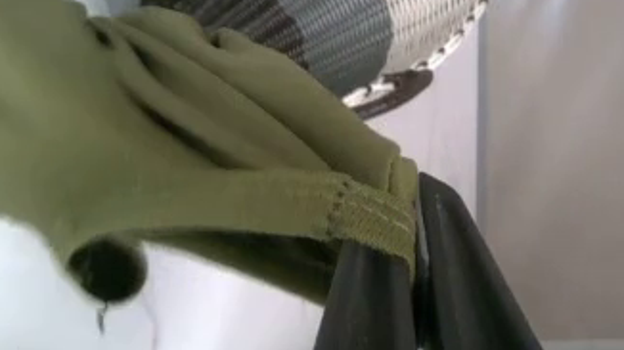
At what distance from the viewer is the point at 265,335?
931mm

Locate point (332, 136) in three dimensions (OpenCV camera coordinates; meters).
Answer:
(0.008, -0.015, 0.249)

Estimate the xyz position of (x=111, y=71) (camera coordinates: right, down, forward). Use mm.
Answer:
(-84, -44, 270)

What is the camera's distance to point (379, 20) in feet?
2.611

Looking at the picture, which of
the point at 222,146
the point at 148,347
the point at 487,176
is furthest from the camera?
the point at 487,176

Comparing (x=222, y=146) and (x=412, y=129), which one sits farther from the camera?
(x=412, y=129)

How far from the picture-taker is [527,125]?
3.986 feet

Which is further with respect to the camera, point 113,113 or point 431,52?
point 431,52

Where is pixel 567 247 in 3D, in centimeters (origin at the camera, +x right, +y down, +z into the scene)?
(45.6, 12.9, 106.9)

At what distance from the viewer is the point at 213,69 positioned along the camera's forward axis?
0.886ft

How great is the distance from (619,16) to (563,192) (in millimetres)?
353

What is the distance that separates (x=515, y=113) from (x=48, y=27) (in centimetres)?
110.4

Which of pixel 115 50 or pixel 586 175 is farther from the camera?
pixel 586 175

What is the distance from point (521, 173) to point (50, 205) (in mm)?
1074

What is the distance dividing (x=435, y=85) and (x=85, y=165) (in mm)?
1084

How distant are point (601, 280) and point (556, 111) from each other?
0.346 meters

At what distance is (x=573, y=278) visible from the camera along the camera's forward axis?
1.044 meters

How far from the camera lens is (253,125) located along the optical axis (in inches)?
9.86

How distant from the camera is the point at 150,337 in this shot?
0.837 m

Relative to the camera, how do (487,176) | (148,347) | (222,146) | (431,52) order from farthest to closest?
(487,176) > (148,347) > (431,52) > (222,146)

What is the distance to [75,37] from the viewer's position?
283 mm

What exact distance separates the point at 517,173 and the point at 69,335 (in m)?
0.848

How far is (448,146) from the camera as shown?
1248 mm
